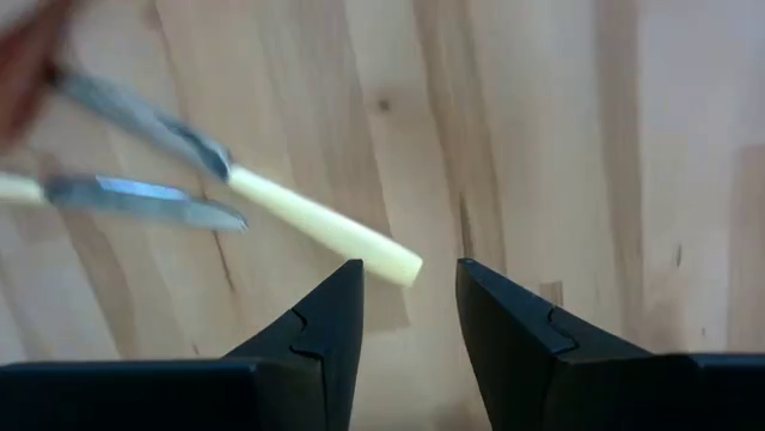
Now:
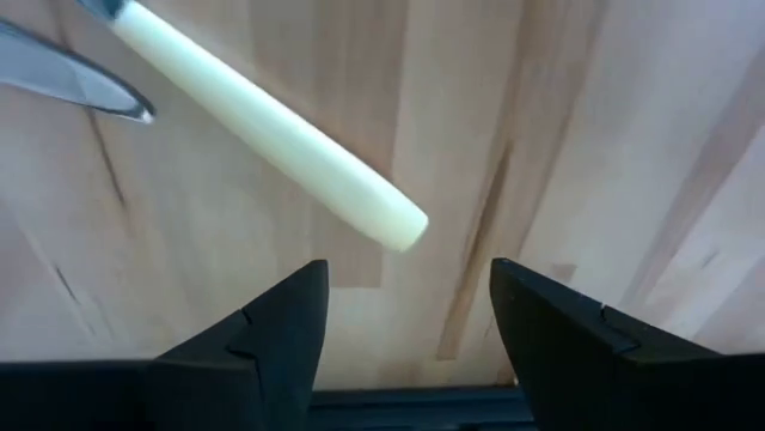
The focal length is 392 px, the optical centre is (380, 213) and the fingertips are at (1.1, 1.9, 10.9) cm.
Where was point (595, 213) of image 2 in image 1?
[551, 234]
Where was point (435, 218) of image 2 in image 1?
[428, 259]
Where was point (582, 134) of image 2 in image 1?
[510, 179]
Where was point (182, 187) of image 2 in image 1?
[267, 272]
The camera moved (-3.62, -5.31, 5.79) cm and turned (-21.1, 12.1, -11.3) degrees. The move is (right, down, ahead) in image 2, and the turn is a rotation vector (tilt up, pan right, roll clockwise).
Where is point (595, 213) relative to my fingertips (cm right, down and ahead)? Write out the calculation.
Match in image 1: (551, 234)
Lens distortion: small
Without the rotation = (551, 234) rotated by (21.1, -12.1, 11.3) degrees = (470, 114)
Disparity in x = 470 - 595 = -125 px
Pixels from centre = 470 - 380 = 90 px
Depth = (focal length × move right - pixels from centre × move ahead) / disparity = (392 × (-3.62) - 90 × 5.79) / (-125) = (-1419.04 - 521.1) / (-125) = -1940.14 / (-125) = 15.5 cm
Right of the camera = (x - centre x) × depth / focal length = (595 - 380) × 15.5 / 392 = 8.5 cm
Down from the camera = (y - centre y) × depth / focal length = (213 - 213) × 15.5 / 392 = 0.0 cm
From the fingertips = (right, down, depth) - fingertips = (8.5, 0.0, 15.5) - (1.1, 1.9, 10.9) = (7.4, -1.9, 4.6) cm
Between the fingers? no
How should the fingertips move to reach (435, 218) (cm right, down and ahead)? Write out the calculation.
Match in image 1: (428, 259)
Lens distortion: small
Without the rotation = (428, 259) rotated by (21.1, -12.1, 11.3) degrees = (349, 113)
Disparity in y = 113 - 218 = -105 px
Pixels from centre = 113 - 213 = -100 px
Depth = (focal length × move down - pixels from centre × move ahead) / disparity = (392 × (-5.31) - (-100) × 5.79) / (-105) = (-2081.52 - (-579)) / (-105) = -1502.52 / (-105) = 14.3 cm
Right of the camera = (x - centre x) × depth / focal length = (435 - 380) × 14.3 / 392 = 2.0 cm
Down from the camera = (y - centre y) × depth / focal length = (218 - 213) × 14.3 / 392 = 0.2 cm
From the fingertips = (right, down, depth) - fingertips = (2.0, 0.2, 14.3) - (1.1, 1.9, 10.9) = (0.9, -1.7, 3.4) cm
Between the fingers? no
